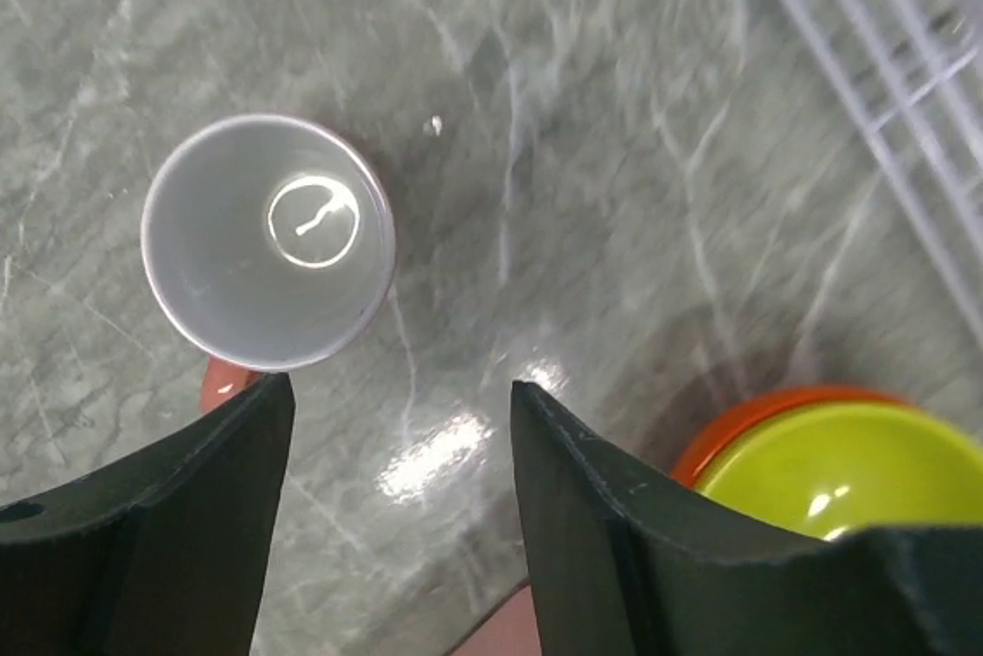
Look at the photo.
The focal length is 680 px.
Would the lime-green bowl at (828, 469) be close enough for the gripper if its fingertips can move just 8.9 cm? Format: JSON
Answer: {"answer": false}
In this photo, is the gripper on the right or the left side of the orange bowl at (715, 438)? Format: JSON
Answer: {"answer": "left"}
